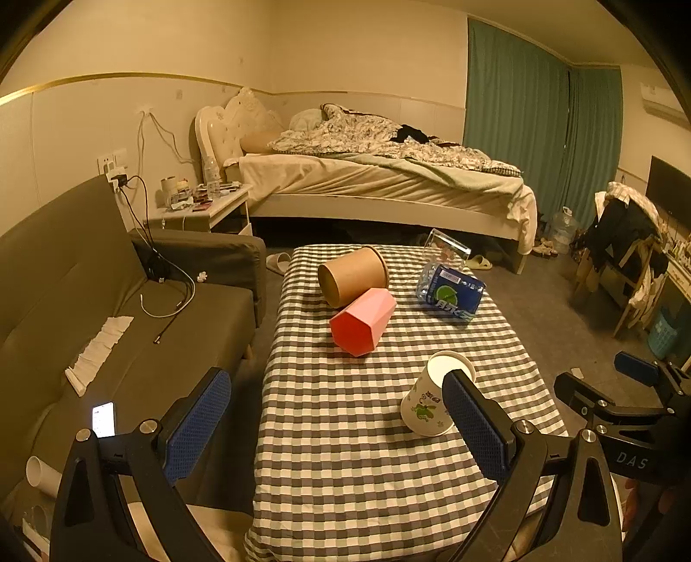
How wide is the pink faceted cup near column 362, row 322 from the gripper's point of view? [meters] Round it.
roughly 0.06 meters
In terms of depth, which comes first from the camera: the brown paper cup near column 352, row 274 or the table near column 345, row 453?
The table is closer to the camera.
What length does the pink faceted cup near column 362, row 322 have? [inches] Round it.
About 4 inches, I think.
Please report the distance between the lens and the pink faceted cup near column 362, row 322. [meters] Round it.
0.32 meters, roughly.
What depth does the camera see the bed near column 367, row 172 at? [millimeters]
Estimated at 1329 millimeters.
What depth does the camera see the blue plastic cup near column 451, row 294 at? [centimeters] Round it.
Roughly 40 centimeters.
